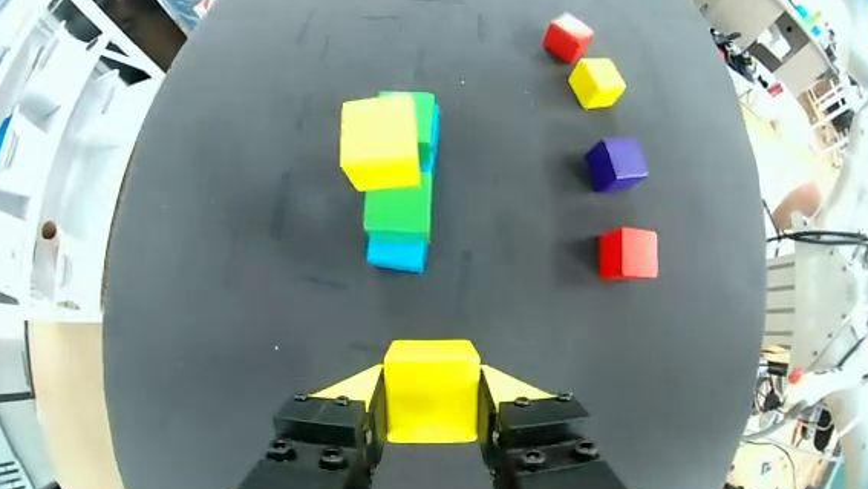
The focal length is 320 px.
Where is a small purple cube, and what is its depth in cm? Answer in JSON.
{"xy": [616, 163], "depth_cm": 18.0}
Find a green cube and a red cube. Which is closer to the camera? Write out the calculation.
Green cube: at (394, 210), depth ~ 14.7 cm
Red cube: at (628, 249), depth ~ 17.1 cm
Compare the depths: 14.7 < 17.1
Closer to the camera: green cube
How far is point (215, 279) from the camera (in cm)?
20.0
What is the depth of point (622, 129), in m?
0.217
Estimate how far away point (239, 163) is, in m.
0.214
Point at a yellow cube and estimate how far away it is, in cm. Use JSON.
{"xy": [597, 86], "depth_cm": 19.0}
